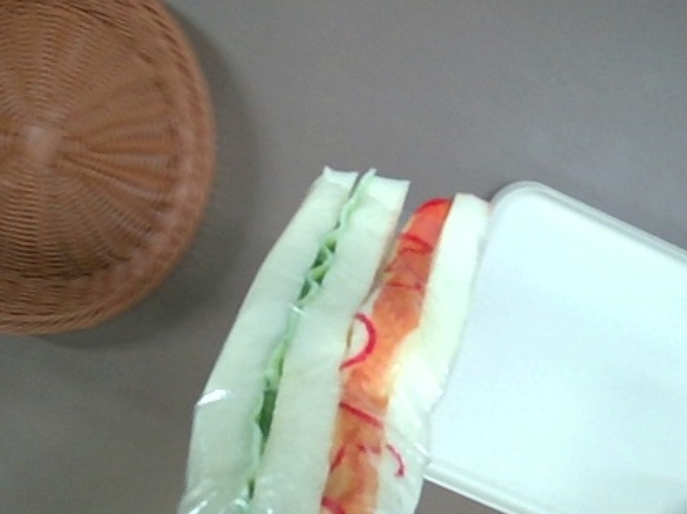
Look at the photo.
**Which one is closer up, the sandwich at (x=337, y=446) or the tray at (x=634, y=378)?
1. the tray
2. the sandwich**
2

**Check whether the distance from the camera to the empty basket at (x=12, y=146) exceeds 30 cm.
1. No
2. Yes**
2

